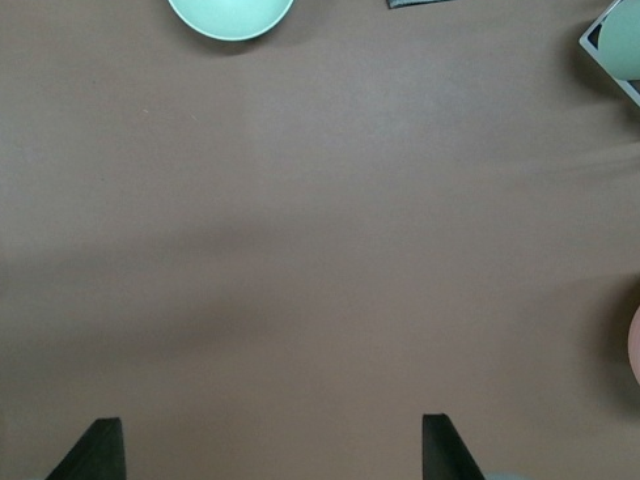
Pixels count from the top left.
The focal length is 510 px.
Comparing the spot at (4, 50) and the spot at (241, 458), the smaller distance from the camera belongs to the spot at (4, 50).
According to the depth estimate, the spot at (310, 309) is 59cm from the camera.
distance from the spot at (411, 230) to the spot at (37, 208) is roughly 43cm
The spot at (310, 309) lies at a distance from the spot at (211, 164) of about 20cm.
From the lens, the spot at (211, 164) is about 56cm away.
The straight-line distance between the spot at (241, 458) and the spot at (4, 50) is 54cm.
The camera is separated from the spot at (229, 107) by 55cm.
